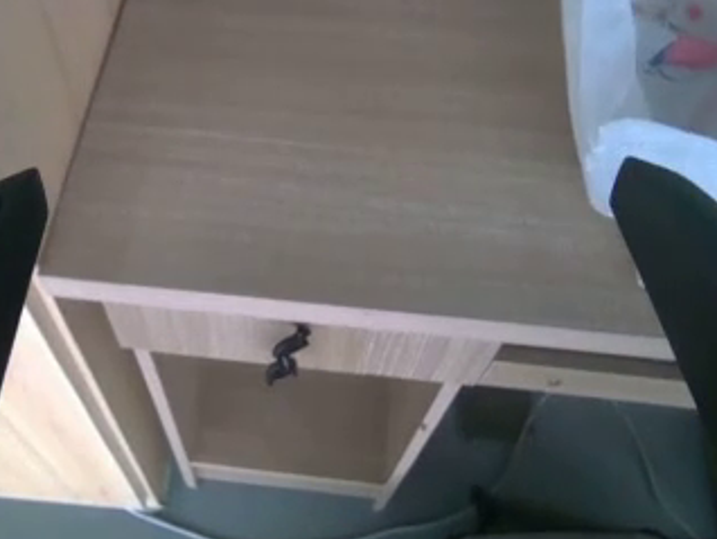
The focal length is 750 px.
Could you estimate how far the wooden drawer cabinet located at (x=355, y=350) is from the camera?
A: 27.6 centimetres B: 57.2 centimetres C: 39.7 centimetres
B
